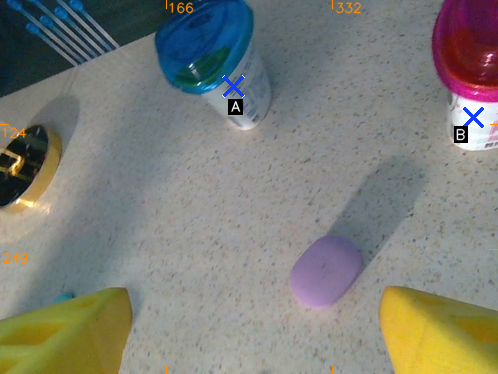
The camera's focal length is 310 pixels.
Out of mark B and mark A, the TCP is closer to mark B.
